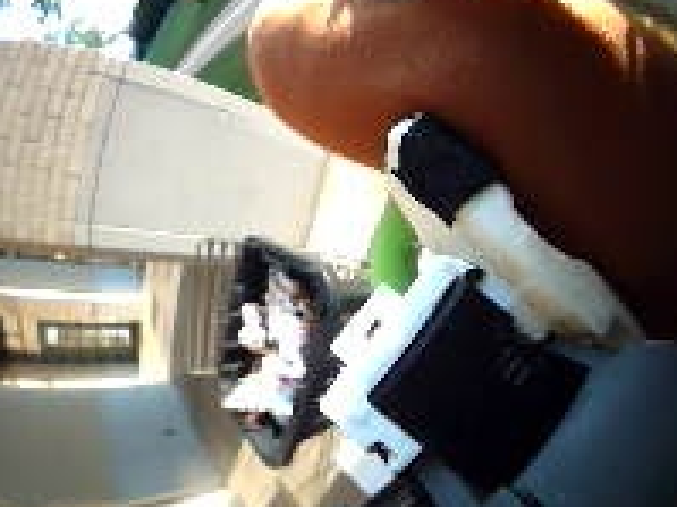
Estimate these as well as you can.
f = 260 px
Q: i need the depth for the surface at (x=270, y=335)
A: 0.681 m
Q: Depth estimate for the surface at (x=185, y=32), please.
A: 3.252 m
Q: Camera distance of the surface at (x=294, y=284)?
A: 0.576 m
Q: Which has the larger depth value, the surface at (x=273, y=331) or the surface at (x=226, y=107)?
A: The surface at (x=226, y=107)
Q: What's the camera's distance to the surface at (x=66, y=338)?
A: 2.925 m
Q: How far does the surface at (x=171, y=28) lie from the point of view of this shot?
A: 3.295 m
